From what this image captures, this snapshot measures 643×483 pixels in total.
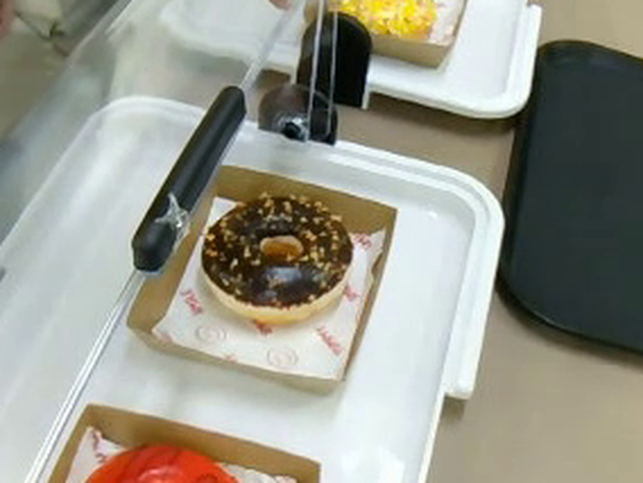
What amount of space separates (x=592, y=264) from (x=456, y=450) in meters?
0.187

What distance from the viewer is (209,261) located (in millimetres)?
497

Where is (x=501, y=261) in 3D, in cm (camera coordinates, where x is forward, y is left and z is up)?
(54.5, -12.1, -1.3)

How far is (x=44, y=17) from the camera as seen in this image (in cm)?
198.2

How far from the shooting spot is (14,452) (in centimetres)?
43.0

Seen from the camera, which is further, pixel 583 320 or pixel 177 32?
pixel 177 32

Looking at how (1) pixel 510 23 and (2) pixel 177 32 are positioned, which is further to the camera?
(1) pixel 510 23

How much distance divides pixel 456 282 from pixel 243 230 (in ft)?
0.469

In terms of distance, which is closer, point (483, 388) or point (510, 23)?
point (483, 388)

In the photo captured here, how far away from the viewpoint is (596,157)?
64.0 cm

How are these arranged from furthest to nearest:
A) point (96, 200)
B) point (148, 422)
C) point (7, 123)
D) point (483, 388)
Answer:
point (7, 123) > point (96, 200) > point (483, 388) > point (148, 422)

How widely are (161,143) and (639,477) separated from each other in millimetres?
404

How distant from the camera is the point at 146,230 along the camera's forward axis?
0.280 m

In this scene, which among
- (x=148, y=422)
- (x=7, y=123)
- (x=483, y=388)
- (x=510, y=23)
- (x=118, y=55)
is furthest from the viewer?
(x=7, y=123)

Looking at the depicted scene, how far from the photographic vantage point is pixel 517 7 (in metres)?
0.761

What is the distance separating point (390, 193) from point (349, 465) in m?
0.210

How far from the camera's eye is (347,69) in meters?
0.629

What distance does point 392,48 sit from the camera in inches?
26.83

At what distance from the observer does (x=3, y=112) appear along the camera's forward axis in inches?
73.28

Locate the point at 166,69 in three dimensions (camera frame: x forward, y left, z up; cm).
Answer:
(65.5, 12.7, 14.1)

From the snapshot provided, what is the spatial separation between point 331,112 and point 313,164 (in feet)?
0.144

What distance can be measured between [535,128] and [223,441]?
0.386m

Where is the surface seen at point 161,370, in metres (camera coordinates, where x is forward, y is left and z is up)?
(0.472, 0.094, -0.075)
